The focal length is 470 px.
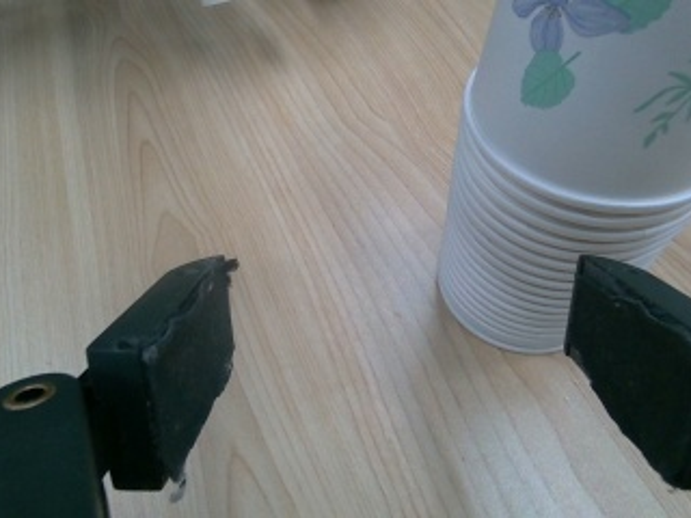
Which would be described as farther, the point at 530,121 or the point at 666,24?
the point at 530,121

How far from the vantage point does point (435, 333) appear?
0.638ft

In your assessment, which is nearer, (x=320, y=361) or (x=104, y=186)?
(x=320, y=361)

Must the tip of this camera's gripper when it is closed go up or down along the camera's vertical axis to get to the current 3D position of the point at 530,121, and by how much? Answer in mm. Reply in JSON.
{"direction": "up", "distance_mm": 38}

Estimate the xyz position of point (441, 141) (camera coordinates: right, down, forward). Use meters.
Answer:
(0.053, -0.064, 0.254)

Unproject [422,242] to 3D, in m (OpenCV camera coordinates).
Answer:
(0.036, -0.008, 0.219)

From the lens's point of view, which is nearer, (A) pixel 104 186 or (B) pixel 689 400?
(B) pixel 689 400

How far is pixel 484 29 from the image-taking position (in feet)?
1.00

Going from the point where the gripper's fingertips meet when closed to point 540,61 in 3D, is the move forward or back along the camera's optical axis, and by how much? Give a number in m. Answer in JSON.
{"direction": "back", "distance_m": 0.017}

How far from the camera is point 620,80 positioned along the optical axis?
8.8 centimetres

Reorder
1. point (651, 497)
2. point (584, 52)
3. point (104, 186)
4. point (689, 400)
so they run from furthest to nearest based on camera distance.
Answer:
point (104, 186), point (651, 497), point (584, 52), point (689, 400)

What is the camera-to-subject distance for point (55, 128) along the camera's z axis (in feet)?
0.94

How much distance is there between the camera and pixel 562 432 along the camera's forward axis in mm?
169

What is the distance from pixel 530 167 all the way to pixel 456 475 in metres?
0.11

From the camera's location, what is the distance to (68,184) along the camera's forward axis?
0.858 feet

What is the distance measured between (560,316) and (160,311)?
0.13 metres

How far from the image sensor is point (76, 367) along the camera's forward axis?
0.662ft

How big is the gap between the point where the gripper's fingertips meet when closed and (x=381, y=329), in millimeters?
89

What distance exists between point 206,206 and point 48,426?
0.19m

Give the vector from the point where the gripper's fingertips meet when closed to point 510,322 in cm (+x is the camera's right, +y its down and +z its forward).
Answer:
(4.8, 1.7, 5.8)

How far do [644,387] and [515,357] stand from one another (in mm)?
117

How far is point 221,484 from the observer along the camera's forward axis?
171 millimetres

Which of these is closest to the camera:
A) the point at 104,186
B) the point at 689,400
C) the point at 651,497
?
the point at 689,400

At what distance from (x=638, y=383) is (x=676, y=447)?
11 mm

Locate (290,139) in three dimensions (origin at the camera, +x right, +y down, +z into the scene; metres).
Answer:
(-0.030, -0.067, 0.264)

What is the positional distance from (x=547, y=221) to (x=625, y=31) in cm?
5.0

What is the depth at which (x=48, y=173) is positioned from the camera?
0.27 metres
